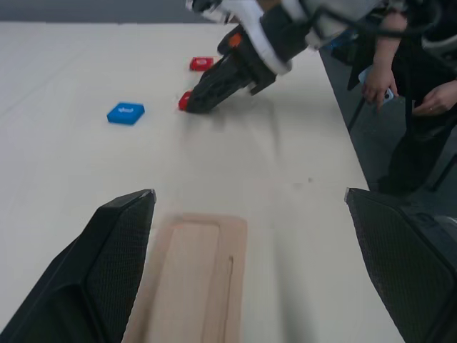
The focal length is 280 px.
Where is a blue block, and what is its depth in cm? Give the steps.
Pixel: (126, 113)
Edges: (109, 112), (141, 114)
Span in pixels = √((141 - 109)² + (114 - 112)²) = 32 px
Real span ≈ 3.3 cm
Depth = focal length · real span / span in pixels = 280 · 3.3 / 32 = 28.9 cm
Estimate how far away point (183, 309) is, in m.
0.15
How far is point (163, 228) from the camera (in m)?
0.19
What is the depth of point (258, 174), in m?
0.24
